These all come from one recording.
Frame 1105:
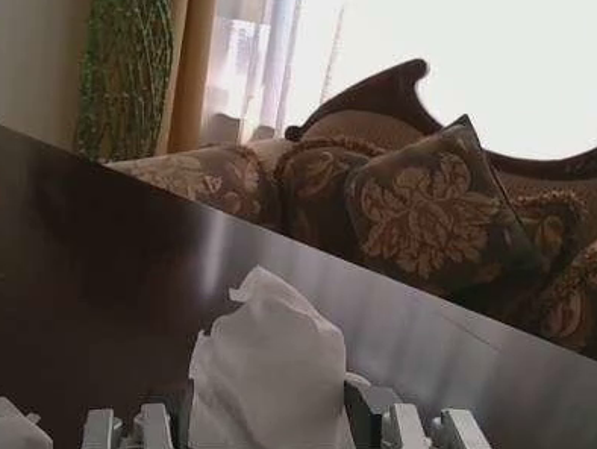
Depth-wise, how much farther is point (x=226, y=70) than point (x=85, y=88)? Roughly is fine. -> It's 0.7 m deeper.
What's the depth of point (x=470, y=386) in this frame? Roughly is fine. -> Approximately 0.3 m.
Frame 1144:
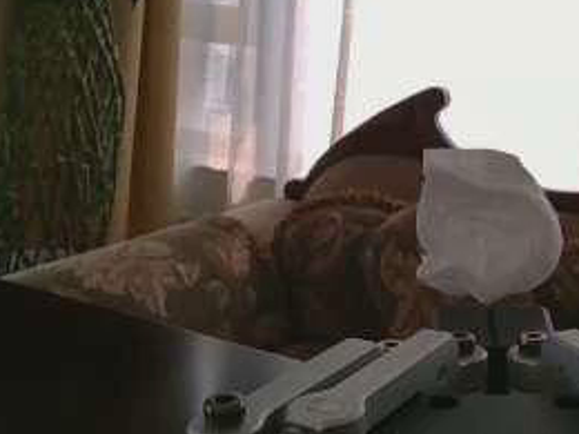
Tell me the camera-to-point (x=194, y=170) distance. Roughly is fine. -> Point (x=194, y=170) sits about 3.0 m away.
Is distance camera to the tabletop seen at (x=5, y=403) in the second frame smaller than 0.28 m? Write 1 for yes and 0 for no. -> 0
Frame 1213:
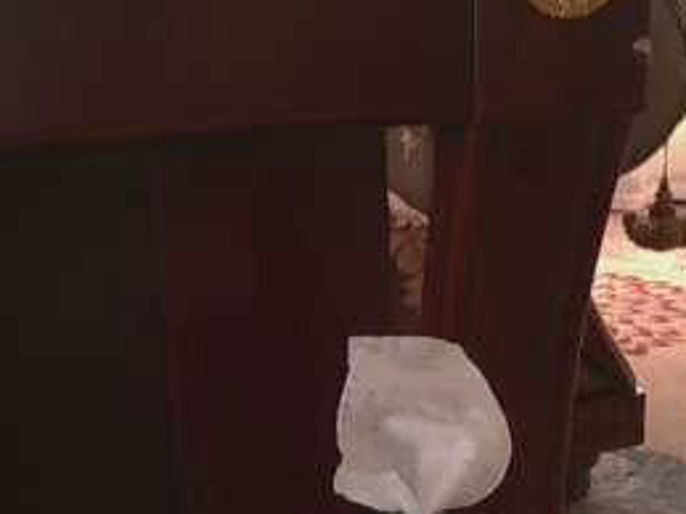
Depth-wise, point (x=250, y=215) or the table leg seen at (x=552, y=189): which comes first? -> It's the table leg seen at (x=552, y=189).
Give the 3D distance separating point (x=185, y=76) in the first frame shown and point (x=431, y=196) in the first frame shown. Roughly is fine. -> It comes to 1.6 m.
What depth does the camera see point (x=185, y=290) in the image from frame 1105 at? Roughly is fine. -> It's roughly 0.4 m from the lens.
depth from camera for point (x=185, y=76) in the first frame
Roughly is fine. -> Point (x=185, y=76) in the first frame sits about 2.6 m away.
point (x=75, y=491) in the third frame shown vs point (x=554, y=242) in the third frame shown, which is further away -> Point (x=75, y=491) in the third frame shown is the farther one.
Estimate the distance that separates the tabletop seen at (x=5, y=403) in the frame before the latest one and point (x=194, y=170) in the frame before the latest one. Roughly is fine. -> approx 2.4 m
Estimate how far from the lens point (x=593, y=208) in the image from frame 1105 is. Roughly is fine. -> It's 1.4 m away.
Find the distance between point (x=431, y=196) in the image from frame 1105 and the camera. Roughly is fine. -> Roughly 1.3 m from the viewpoint.
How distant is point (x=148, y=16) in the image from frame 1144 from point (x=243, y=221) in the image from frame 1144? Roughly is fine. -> They're about 1.3 m apart.
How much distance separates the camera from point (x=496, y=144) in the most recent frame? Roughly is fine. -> Roughly 0.4 m from the viewpoint.
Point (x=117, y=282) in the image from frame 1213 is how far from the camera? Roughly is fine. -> That's 0.8 m.
